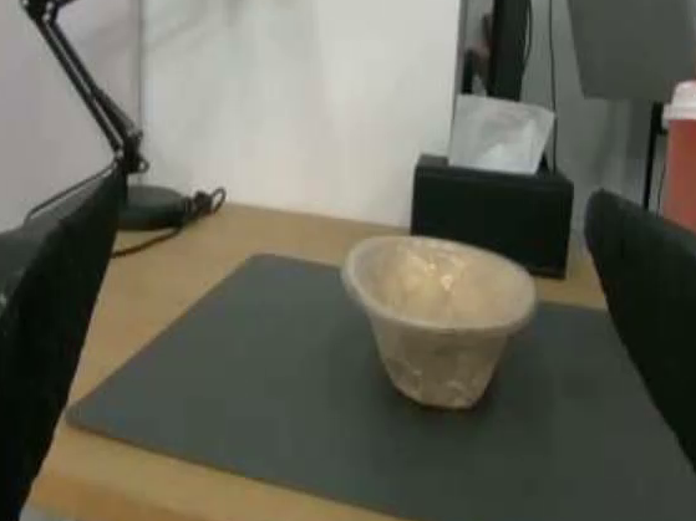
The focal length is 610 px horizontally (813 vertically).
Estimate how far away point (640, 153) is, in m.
2.890
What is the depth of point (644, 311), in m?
0.110
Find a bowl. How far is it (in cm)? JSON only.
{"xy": [443, 304], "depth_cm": 55.0}
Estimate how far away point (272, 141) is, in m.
1.025
